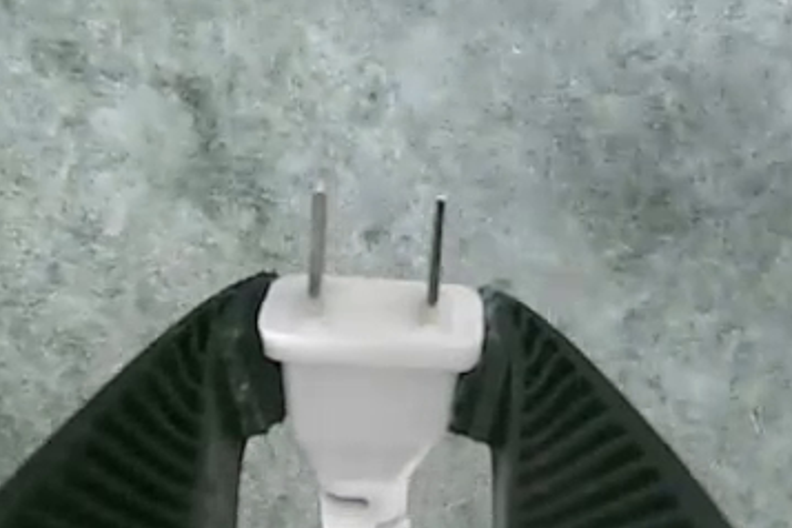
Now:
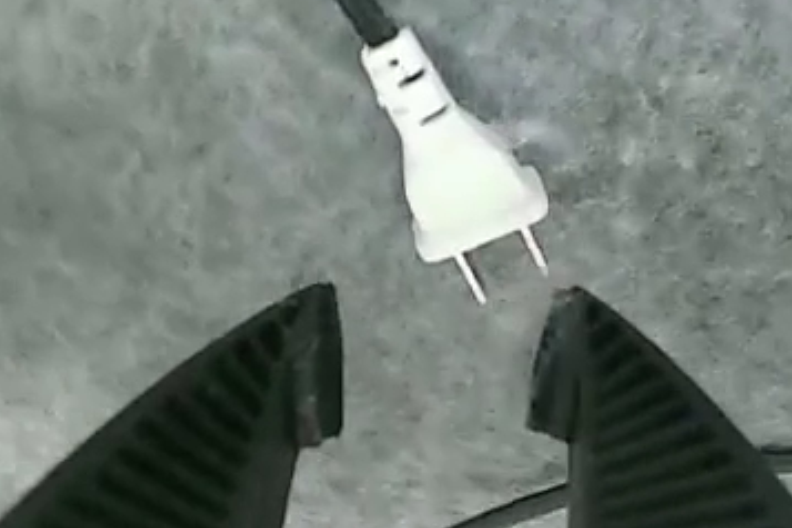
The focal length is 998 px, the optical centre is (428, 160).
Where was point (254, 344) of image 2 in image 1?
on the gripper
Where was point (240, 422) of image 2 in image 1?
on the gripper
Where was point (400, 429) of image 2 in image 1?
out of view
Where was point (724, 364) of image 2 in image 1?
out of view
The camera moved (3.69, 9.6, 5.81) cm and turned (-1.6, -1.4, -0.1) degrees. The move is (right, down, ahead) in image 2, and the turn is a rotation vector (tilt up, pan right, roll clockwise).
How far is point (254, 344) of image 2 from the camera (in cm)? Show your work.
Same point in image 1: it moves with the camera, so can't triangulate
Depth: about 11.6 cm
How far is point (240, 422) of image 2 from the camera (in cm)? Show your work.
Same point in image 1: it moves with the camera, so can't triangulate
Depth: about 10.4 cm
